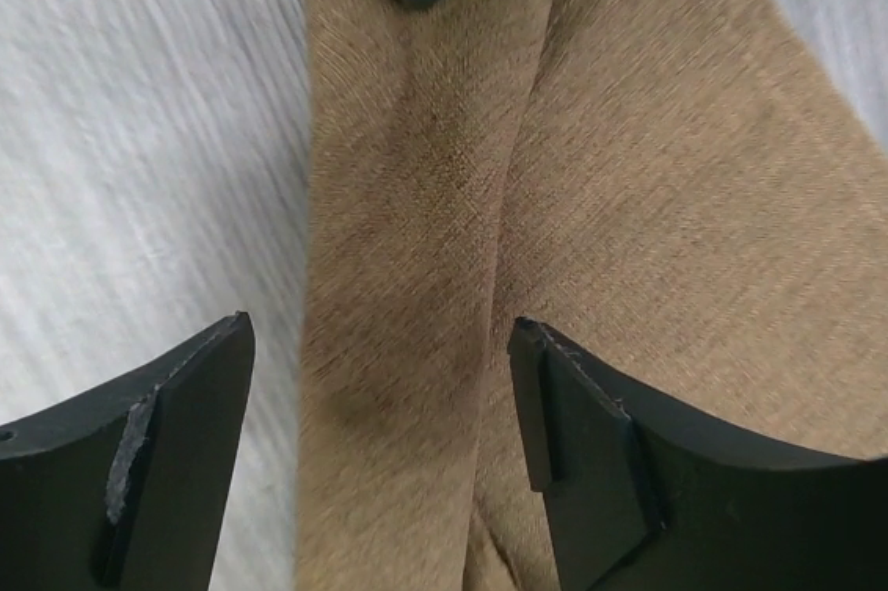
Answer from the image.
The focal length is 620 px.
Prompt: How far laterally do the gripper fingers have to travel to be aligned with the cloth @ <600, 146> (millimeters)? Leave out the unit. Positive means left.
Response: -63

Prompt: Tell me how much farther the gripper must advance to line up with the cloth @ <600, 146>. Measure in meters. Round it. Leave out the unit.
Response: 0.06

